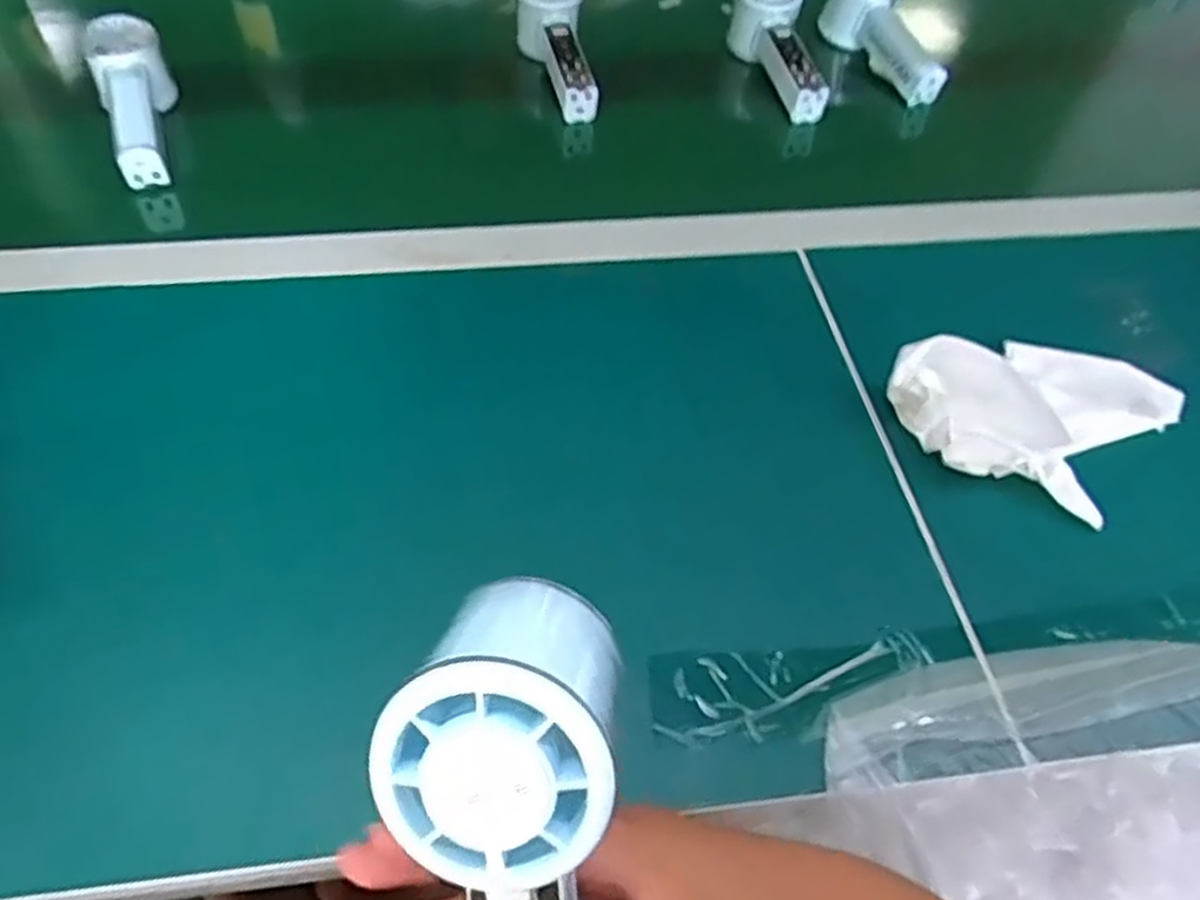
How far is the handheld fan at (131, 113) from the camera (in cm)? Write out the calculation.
Edge pixels: (111, 13), (164, 188)
True size ≈ 13.6 cm
Size in pixels = √((164 - 111)² + (188 - 13)²) = 183 px
Focal length ≈ 820 px
Distance = focal length × true size / size in pixels = 820 × 13.6 / 183 = 60.9 cm
